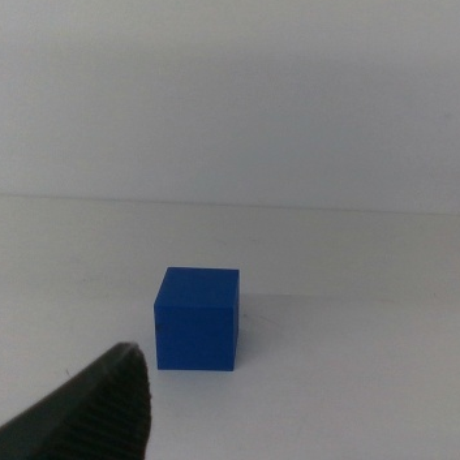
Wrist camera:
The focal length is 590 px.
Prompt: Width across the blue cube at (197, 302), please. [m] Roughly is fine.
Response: 0.05 m.

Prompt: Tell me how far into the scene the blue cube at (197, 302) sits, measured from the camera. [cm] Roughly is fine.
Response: 37 cm.

